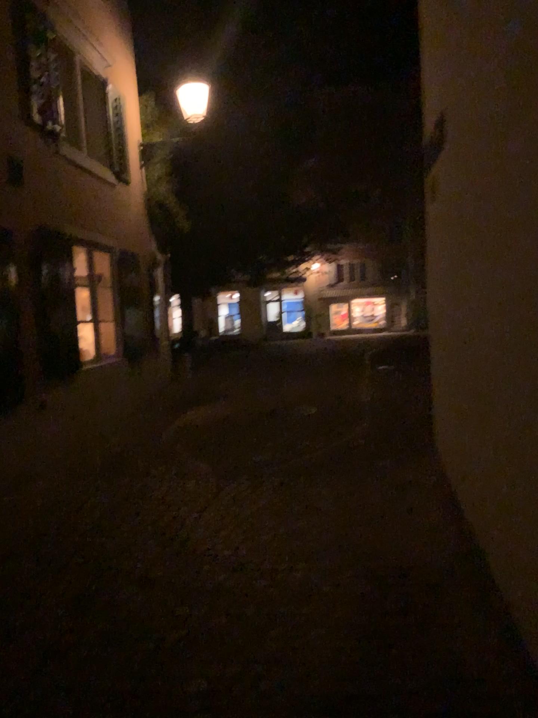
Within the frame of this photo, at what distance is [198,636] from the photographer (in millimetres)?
2744

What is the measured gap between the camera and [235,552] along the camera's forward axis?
3586 millimetres

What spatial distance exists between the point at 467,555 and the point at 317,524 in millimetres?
1008

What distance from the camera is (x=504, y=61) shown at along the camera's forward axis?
2307mm

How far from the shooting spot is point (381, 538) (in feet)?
11.8

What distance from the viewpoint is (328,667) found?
2.44 meters

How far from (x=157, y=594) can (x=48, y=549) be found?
101 cm

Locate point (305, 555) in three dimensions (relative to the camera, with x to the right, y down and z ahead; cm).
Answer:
(22, 118, 346)

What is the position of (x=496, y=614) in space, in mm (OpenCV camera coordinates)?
(1028, 1184, 2703)

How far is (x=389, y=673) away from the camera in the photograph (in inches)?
93.3

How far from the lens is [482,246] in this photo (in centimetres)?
288

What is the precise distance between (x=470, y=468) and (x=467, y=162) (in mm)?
1678

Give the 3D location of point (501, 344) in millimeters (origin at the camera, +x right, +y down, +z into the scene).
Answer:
(966, -25, 2479)

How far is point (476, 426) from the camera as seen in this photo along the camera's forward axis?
326cm

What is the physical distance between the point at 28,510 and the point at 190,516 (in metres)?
1.24

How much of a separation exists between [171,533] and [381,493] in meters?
1.53

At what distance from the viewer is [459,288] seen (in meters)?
3.57
